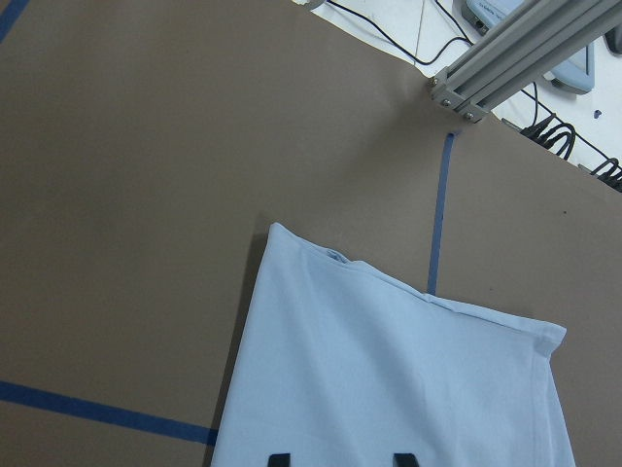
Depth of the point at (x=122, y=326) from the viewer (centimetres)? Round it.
30 cm
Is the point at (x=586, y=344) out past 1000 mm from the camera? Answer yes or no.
no
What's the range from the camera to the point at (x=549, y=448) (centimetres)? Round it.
43 cm
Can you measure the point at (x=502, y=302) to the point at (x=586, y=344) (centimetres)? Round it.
13 cm
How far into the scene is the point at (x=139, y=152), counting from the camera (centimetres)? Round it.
34 cm
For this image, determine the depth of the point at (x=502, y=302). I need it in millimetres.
457 mm
